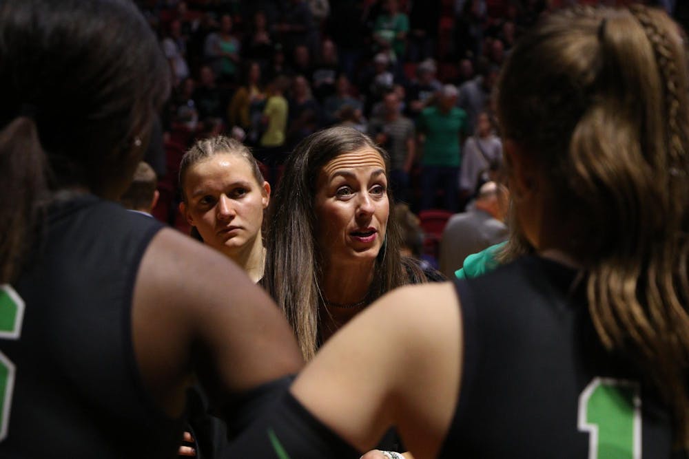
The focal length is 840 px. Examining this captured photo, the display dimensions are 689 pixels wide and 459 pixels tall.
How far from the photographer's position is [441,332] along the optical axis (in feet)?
3.73

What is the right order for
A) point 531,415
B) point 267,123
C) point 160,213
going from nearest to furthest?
point 531,415 < point 160,213 < point 267,123

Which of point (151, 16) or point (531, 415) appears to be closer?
point (531, 415)

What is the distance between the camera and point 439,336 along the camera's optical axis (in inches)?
44.7

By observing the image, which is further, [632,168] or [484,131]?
[484,131]

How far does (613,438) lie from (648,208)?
12.7 inches

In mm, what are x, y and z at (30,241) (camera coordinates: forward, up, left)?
(1178, -17, 442)

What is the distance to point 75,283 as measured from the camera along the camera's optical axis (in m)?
1.17

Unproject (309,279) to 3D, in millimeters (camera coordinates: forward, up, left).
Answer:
(2867, -170, 122)

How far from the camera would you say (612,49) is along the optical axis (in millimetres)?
1173

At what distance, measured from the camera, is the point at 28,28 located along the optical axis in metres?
1.19

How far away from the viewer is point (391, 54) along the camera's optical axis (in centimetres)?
1328

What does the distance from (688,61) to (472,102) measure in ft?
35.4

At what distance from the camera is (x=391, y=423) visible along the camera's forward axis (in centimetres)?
120

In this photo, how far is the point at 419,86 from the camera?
12148 millimetres

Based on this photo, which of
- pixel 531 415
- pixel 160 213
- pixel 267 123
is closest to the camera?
pixel 531 415

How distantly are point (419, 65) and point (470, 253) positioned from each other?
7480 mm

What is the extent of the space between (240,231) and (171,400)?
207 centimetres

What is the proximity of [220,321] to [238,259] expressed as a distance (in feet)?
7.13

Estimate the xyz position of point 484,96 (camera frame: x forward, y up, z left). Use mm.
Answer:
(11992, 1908, -2002)

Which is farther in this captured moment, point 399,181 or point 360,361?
point 399,181

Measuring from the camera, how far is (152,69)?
127 cm

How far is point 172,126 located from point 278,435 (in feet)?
35.5
